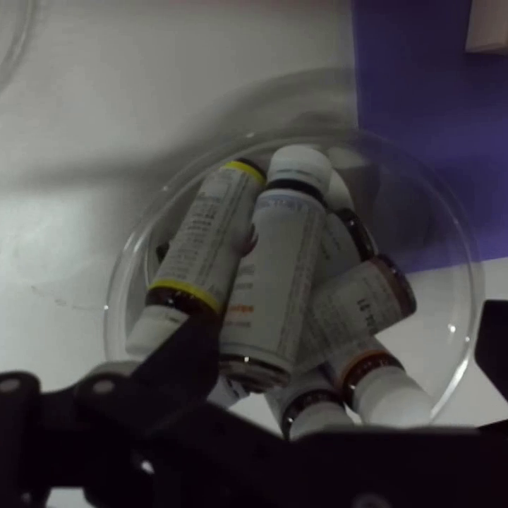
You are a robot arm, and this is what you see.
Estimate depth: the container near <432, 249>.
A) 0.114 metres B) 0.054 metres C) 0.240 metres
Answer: C
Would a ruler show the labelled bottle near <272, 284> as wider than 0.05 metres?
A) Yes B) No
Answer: B
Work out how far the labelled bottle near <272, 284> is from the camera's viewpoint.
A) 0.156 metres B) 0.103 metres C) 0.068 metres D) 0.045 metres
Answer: A
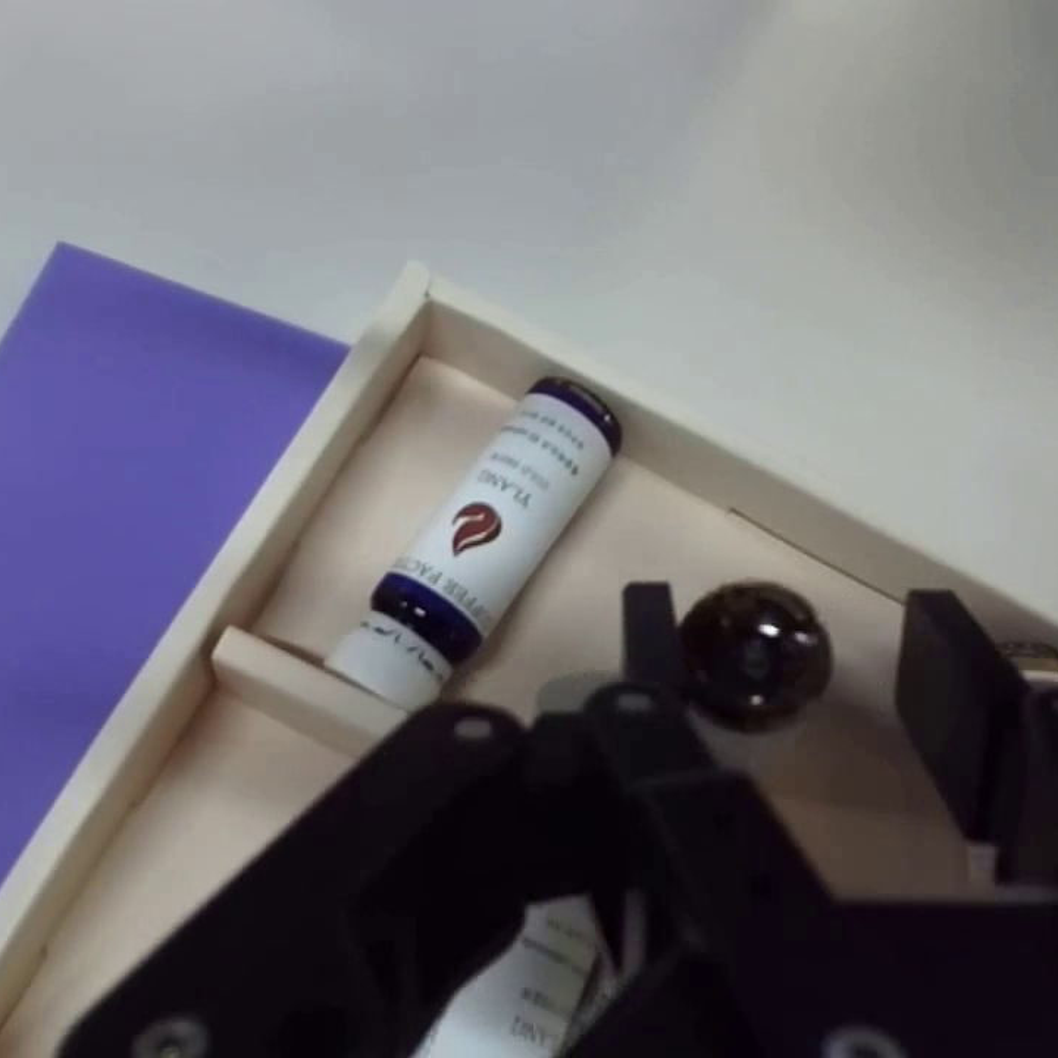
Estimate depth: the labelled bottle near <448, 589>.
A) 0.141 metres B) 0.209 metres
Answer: B
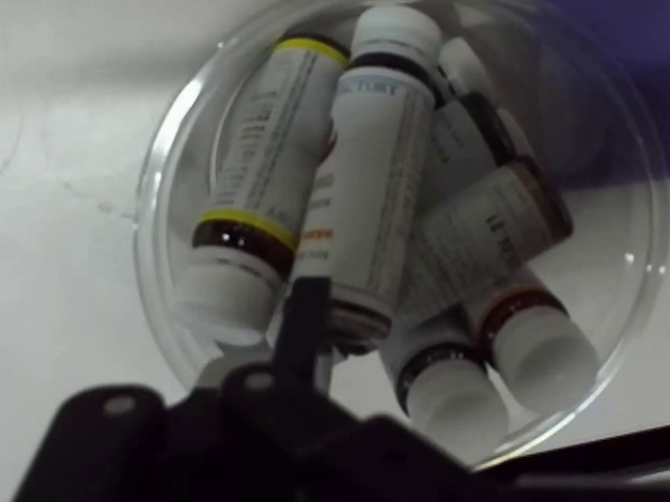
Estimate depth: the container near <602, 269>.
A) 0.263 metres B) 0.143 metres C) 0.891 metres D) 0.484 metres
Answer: A
